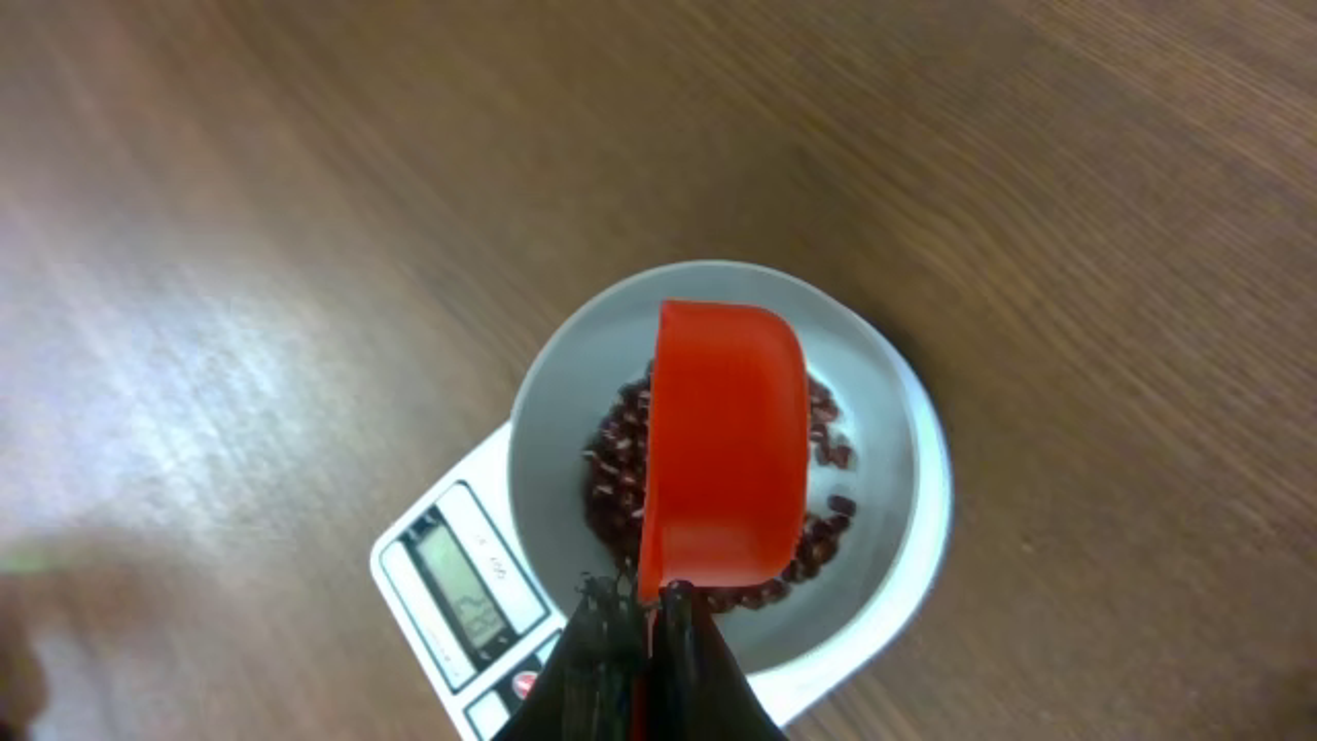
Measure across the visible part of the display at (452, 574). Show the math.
True size ≈ 5.1 cm
Endpoints: (428, 533), (491, 639)
Apparent size = √((491 − 428)² + (639 − 533)²) = 123 px
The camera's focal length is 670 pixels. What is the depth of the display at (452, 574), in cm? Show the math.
Depth = focal length × true size / apparent size = 670 × 5.1 / 123 = 27.8 cm
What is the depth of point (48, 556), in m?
0.351
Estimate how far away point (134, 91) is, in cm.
42.4
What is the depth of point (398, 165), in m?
0.354
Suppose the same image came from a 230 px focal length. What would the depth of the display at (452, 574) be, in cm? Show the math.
Depth = focal length × true size / apparent size = 230 × 5.1 / 123 = 9.5 cm
